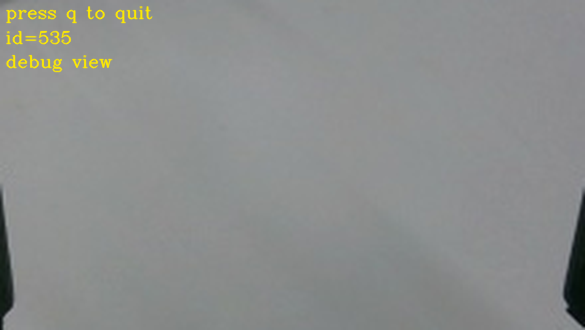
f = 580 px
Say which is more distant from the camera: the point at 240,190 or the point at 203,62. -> The point at 203,62.
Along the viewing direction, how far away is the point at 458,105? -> 274mm.
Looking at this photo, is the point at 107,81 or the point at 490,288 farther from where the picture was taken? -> The point at 107,81.
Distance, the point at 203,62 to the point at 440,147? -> 115mm.
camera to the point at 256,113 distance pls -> 258mm.
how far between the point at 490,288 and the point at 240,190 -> 101mm.
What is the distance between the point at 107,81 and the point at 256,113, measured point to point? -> 71mm.
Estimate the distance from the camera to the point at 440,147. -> 258mm.
